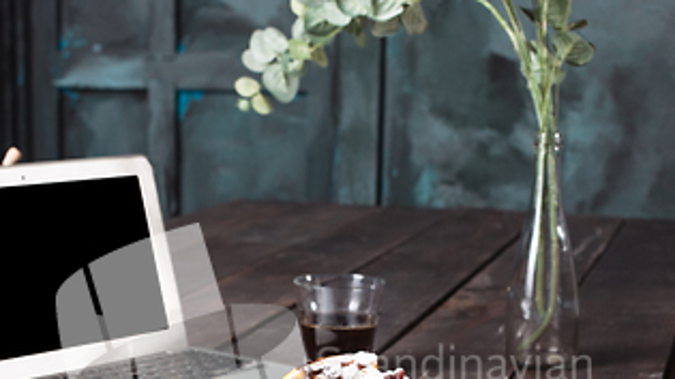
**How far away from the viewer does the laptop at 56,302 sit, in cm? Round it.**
142

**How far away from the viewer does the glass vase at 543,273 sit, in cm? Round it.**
149

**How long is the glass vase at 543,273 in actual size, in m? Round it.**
0.22

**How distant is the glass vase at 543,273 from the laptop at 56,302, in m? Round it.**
0.45

